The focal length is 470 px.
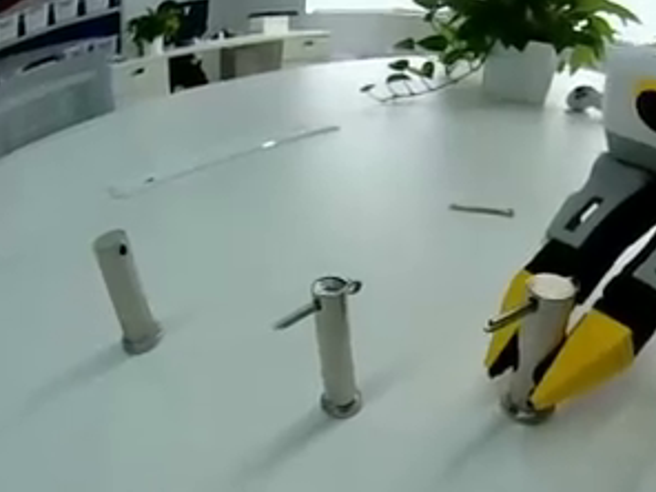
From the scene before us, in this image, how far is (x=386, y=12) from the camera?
3.30m

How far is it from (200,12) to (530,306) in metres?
3.90

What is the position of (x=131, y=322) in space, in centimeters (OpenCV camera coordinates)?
(-10.9, 3.5, 23.9)

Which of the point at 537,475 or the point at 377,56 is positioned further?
the point at 377,56

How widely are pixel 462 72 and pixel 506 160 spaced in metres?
0.61

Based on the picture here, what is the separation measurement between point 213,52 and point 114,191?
165.55 inches

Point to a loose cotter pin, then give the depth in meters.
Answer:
(482, 209), 0.369 meters

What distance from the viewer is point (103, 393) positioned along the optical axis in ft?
0.72

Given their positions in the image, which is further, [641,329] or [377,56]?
[377,56]

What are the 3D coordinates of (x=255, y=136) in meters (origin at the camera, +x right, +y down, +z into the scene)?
(-0.098, -0.143, 0.598)

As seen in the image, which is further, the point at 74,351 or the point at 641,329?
the point at 74,351

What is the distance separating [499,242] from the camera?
324 mm

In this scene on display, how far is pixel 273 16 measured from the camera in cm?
366.5

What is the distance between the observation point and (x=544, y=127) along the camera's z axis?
0.65 metres

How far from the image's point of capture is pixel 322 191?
1.365 ft

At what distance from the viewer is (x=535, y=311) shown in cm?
15.9

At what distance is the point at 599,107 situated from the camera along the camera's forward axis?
2.550ft

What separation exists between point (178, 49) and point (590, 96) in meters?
2.83
